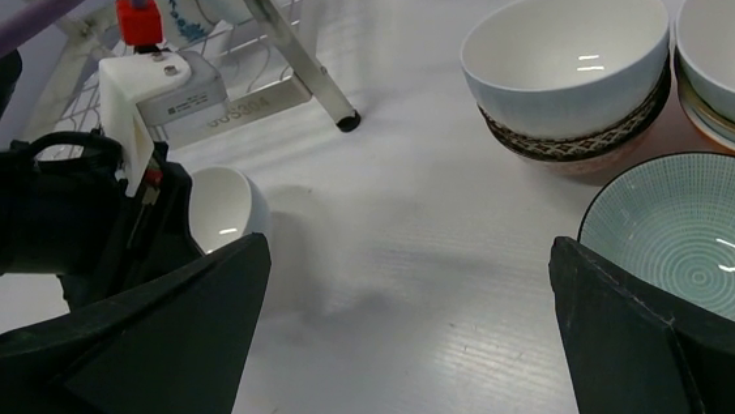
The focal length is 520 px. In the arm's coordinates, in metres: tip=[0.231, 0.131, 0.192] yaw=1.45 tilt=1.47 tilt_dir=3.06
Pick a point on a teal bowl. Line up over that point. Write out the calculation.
Teal bowl: pixel (714, 229)
Going straight down, the gripper lands at: (547, 386)
Offset right in the picture ≈ 0.106 m
Offset up in the picture ≈ 0.067 m
Picture right, in the arm's axes = (cos(yaw), sin(yaw)) = (cos(1.45), sin(1.45)) = (0.121, 0.993)
Picture up, in the arm's axes = (-sin(yaw), cos(yaw)) = (-0.993, 0.121)
Move = offset right · picture right + offset up · picture up = 0.106 · (0.121, 0.993) + 0.067 · (-0.993, 0.121) = (-0.054, 0.113) m
Target = tip + move = (0.231, 0.131) + (-0.054, 0.113) = (0.177, 0.244) m
Distance to move = √((-0.054)² + 0.113²) = 0.125 m
Lined up already (within 0.02 m)? 0.125 ≥ 0.02, so no
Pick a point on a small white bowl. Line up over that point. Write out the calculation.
Small white bowl: pixel (229, 209)
Going straight down, the gripper lands at: (547, 386)
Offset right in the picture ≈ -0.249 m
Offset up in the picture ≈ 0.161 m
Picture right, in the arm's axes = (cos(yaw), sin(yaw)) = (cos(1.45), sin(1.45)) = (0.121, 0.993)
Picture up, in the arm's axes = (-sin(yaw), cos(yaw)) = (-0.993, 0.121)
Move = offset right · picture right + offset up · picture up = -0.249 · (0.121, 0.993) + 0.161 · (-0.993, 0.121) = (-0.190, -0.228) m
Target = tip + move = (0.231, 0.131) + (-0.190, -0.228) = (0.041, -0.097) m
Distance to move = √((-0.190)² + (-0.228)²) = 0.297 m
Lined up already (within 0.02 m)? 0.297 ≥ 0.02, so no
